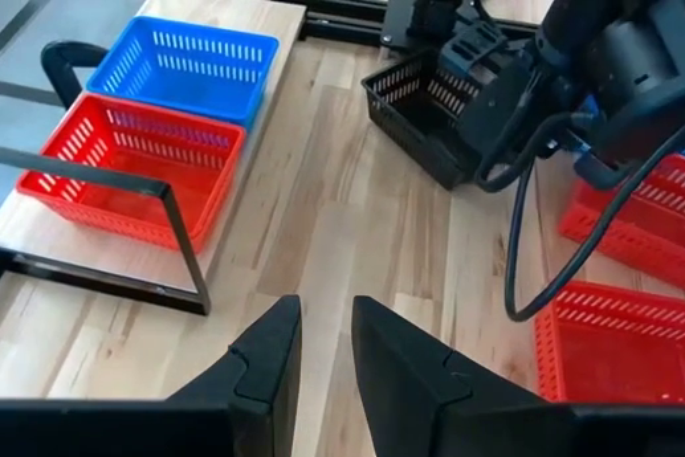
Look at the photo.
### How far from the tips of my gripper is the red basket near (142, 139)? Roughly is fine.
Roughly 35 centimetres

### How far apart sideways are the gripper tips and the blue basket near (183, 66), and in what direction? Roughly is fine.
Left by 13 centimetres

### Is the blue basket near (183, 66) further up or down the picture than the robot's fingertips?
Up

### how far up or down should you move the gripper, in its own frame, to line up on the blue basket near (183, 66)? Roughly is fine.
Up by 8 centimetres

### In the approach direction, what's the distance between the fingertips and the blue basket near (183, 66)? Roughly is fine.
Roughly 41 centimetres

